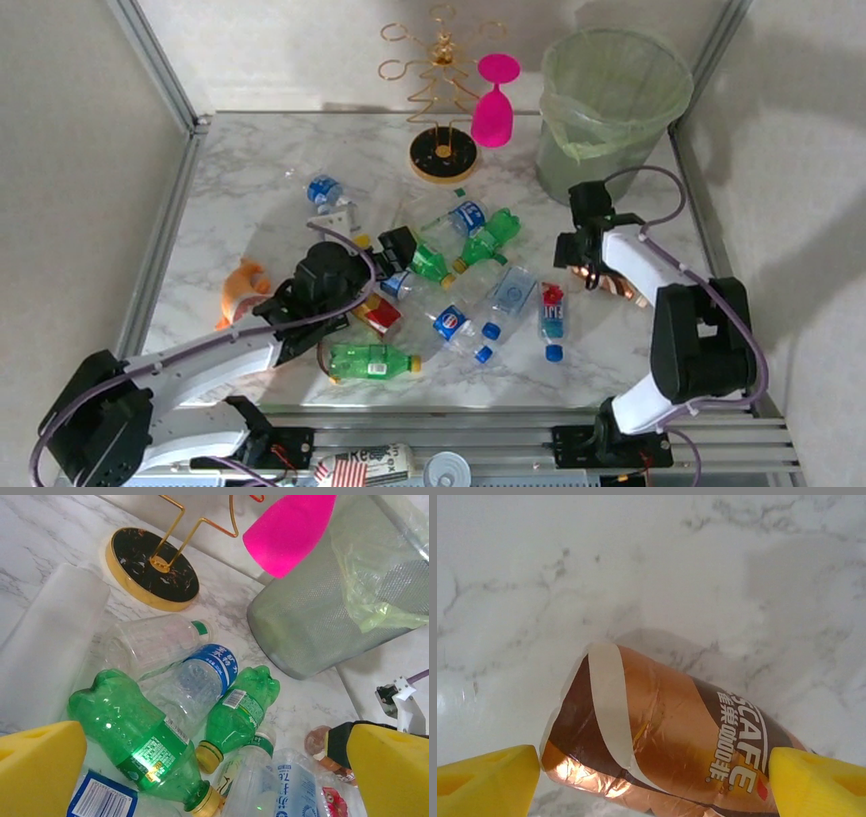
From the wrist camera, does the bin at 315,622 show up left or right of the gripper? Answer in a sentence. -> To bring the tool in line with the bin at 315,622, nudge it right.
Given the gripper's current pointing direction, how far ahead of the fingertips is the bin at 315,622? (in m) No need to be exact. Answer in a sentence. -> The remaining forward travel before the fingers are even with the bin at 315,622 is 0.34m.
